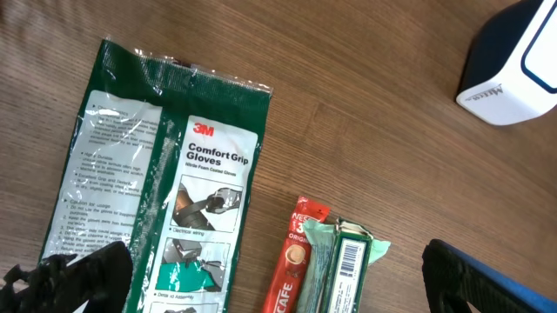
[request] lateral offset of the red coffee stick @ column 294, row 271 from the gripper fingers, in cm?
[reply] Right 1.4 cm.
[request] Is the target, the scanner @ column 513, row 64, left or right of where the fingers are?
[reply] Right.
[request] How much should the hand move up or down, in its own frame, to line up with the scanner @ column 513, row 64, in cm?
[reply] Up 3.3 cm.
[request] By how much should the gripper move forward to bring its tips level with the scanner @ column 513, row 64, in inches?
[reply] 8.7 in.
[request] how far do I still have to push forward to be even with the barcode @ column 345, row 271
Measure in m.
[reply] 0.074 m.
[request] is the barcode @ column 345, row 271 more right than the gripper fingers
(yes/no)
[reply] Yes.
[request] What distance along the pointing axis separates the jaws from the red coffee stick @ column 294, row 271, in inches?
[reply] 4.3 in.
